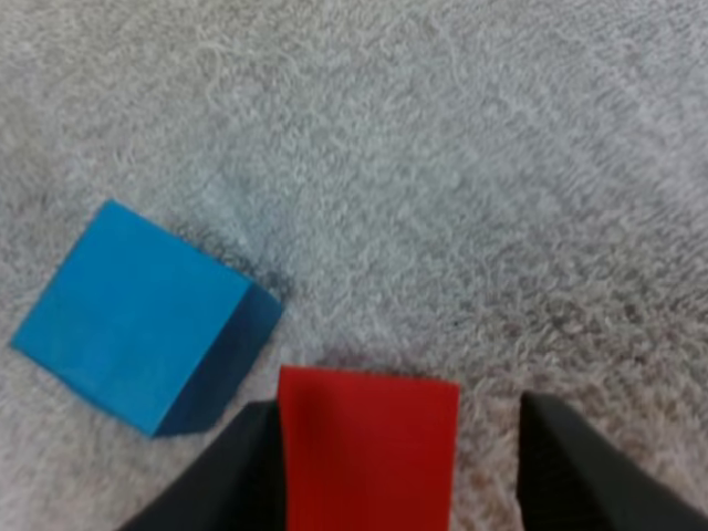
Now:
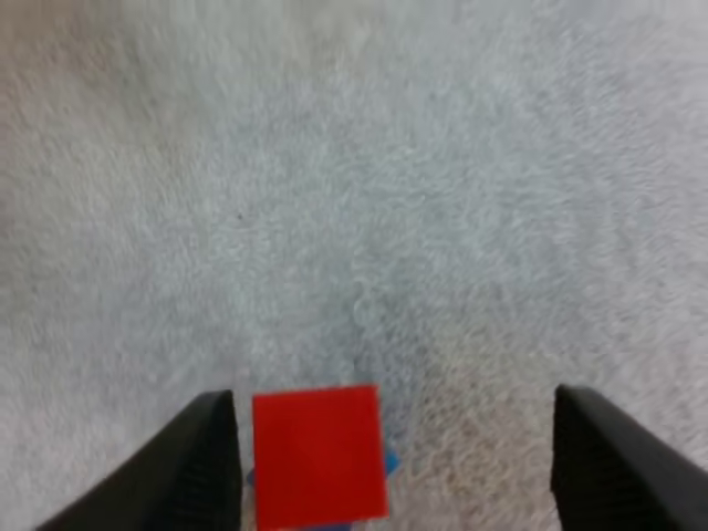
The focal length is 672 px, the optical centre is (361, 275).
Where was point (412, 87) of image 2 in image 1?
out of view
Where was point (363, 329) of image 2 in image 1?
[226, 119]
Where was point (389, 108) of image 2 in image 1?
out of view
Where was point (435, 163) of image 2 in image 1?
out of view
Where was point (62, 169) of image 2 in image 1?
out of view
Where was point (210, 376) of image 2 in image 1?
[15, 221]
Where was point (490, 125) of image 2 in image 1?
out of view
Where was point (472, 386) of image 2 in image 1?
[401, 175]
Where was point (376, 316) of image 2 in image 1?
[244, 97]
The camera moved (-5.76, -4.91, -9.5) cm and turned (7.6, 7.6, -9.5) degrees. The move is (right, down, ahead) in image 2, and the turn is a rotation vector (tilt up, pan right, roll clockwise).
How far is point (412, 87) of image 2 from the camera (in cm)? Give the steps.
In image 1: out of view, so can't triangulate
Depth ≈ 31.6 cm
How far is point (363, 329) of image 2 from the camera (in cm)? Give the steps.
In image 1: (226, 119)
Lens distortion: small
Without the rotation = (226, 119) rotated by (-7.6, -7.6, 9.5) degrees = (156, 179)
Shift in x = 156 − 363 = -207 px
Pixels from centre = 156 − 361 = -205 px
Depth = (focal length × move right − pixels from centre × move ahead) ÷ shift = (672 × (-5.76) − (-205) × (-9.5)) ÷ (-207) = (-3870.72 − 1947.5) ÷ (-207) = -5818.22 ÷ (-207) = 28.1 cm
